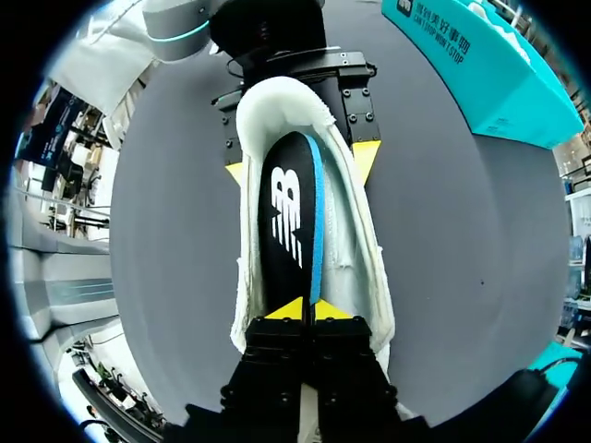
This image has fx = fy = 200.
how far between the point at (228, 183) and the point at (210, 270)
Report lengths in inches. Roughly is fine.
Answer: 4 inches
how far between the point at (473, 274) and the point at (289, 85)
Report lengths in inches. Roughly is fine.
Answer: 9 inches
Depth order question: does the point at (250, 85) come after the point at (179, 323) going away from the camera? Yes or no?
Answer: No
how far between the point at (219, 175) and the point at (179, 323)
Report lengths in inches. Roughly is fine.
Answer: 8 inches
